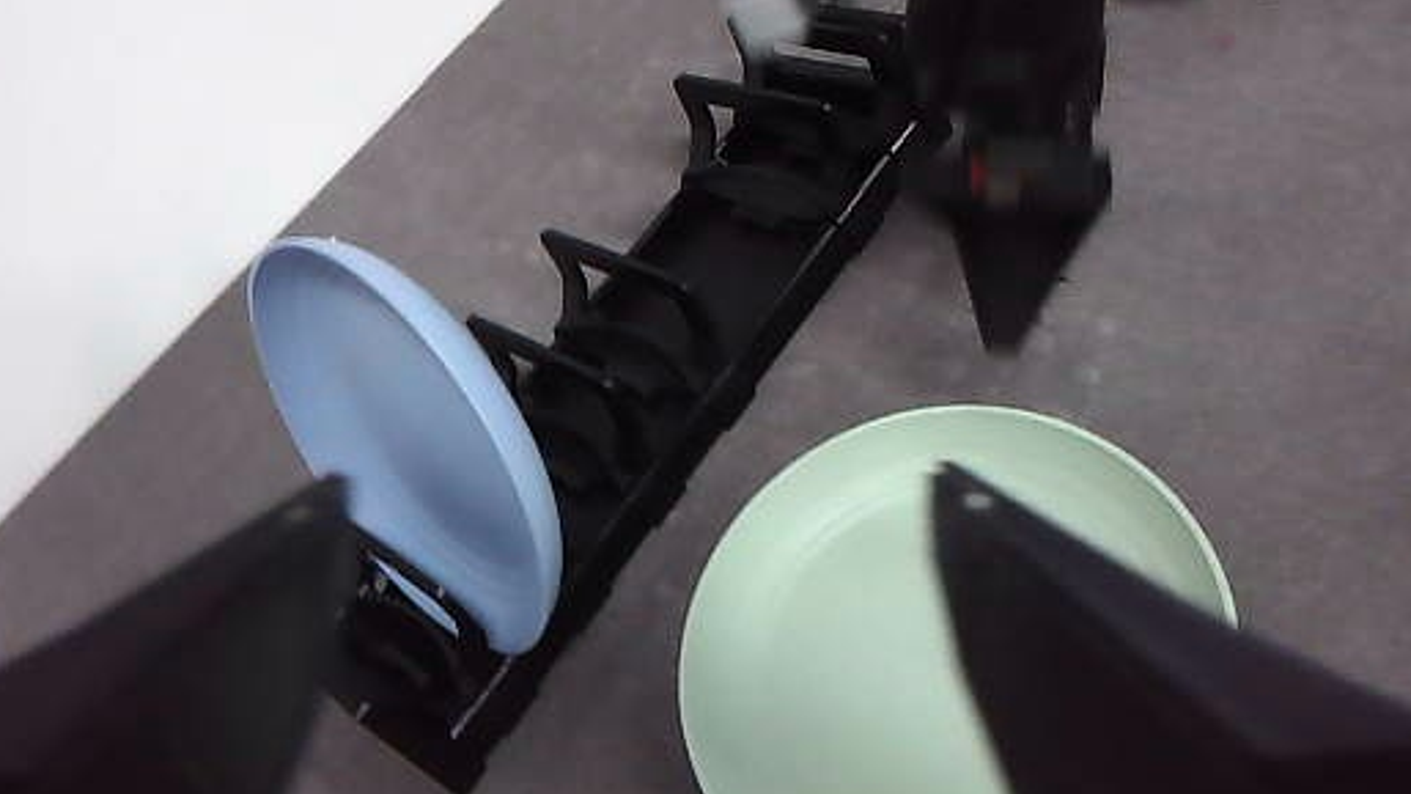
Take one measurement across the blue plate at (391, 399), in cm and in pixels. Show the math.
Physical span ≈ 18.3 cm
Edges: (260, 256), (556, 589)
Span in pixels = √((556 - 260)² + (589 - 256)²) = 446 px
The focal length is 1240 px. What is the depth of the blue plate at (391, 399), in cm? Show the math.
Depth = focal length × physical span / span in pixels = 1240 × 18.3 / 446 = 50.9 cm
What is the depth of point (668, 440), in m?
0.57
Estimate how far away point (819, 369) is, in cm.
58.6
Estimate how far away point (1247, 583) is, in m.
0.44
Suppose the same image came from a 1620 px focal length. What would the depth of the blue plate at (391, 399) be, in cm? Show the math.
Depth = focal length × physical span / span in pixels = 1620 × 18.3 / 446 = 66.5 cm
